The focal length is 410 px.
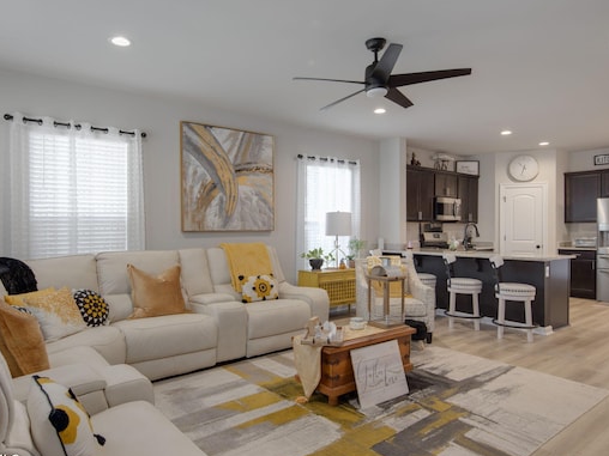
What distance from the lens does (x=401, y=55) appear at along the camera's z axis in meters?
3.38

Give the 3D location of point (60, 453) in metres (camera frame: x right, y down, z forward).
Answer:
(-0.68, 0.63, 1.14)

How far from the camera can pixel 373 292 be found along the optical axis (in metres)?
4.59

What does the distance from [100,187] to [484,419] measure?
3884 millimetres

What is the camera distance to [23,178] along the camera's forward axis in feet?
12.0

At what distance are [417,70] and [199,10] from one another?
1.96 meters

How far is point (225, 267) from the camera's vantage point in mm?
4532

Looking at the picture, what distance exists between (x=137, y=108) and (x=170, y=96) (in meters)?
0.38

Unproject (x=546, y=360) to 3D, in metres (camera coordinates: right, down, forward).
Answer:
(2.26, 1.24, 3.88)

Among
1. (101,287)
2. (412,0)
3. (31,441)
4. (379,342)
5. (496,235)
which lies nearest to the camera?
(31,441)

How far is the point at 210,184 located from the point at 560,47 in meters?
3.60

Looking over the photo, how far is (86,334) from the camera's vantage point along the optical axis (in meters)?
2.94

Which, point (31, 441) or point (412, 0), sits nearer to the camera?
point (31, 441)

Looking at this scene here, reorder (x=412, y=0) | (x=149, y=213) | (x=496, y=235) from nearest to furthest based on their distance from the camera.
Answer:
1. (x=412, y=0)
2. (x=149, y=213)
3. (x=496, y=235)

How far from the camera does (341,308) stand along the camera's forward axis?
19.9 ft

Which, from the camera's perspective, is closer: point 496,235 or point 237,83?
point 237,83

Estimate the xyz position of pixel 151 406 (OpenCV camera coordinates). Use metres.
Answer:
(-0.70, 0.81, 1.86)

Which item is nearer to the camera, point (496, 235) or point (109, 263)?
point (109, 263)

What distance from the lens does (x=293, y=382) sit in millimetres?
3300

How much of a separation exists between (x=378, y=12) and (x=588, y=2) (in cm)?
129

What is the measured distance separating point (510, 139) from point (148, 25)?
577 centimetres

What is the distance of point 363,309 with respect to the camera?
184 inches

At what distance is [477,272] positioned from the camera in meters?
5.48
